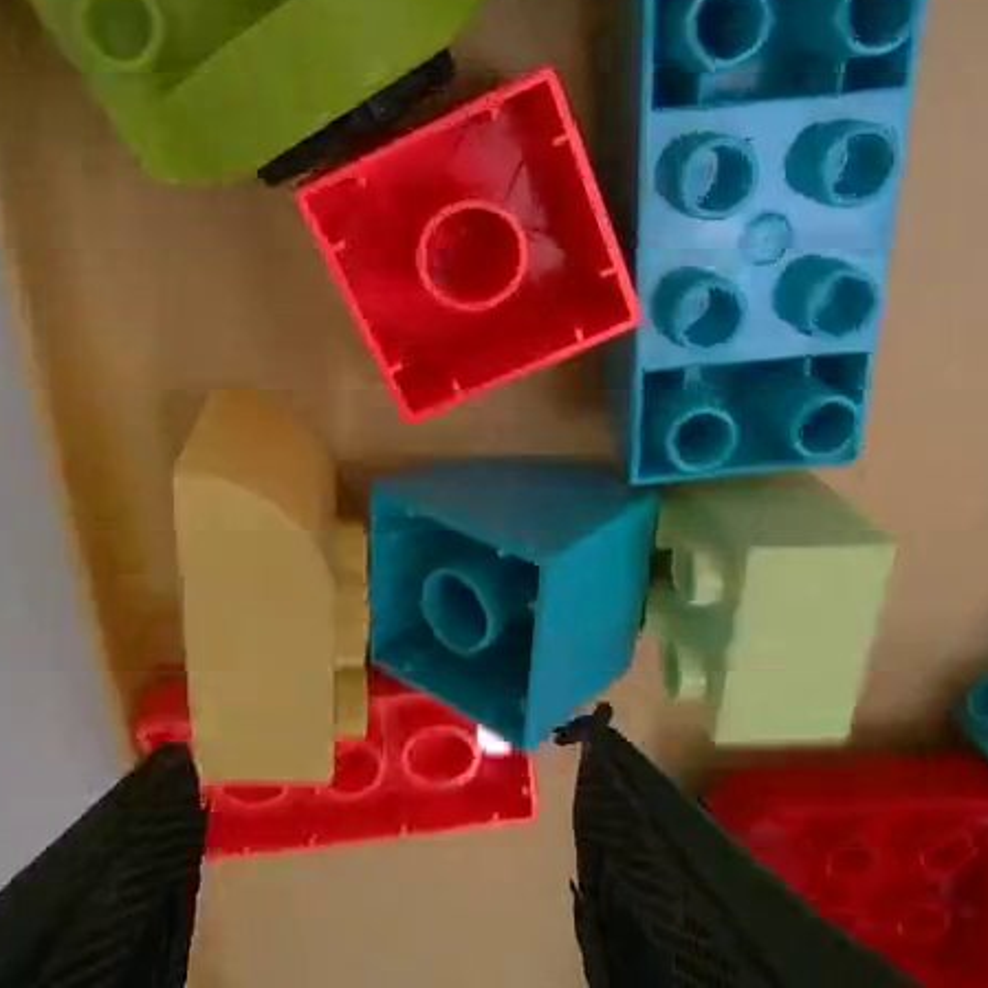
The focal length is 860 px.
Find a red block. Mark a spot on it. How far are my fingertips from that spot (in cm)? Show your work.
Where the fingertips would meet: at (386, 780), depth ≈ 9.5 cm
Red block: at (467, 245), depth ≈ 11.1 cm
Forward = object depth - fingertip depth = 11.1 - 9.5 = 1.6 cm
Right of the fingertips ≈ 1.1 cm
Down from the fingertips ≈ -6.3 cm
Distance = sqrt(forward^2 + right^2 + down^2) = sqrt(1.6^2 + 1.1^2 + (-6.3)^2) = 6.6 cm
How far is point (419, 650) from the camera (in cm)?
13.7
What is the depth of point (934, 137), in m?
0.124
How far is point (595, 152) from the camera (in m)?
0.120
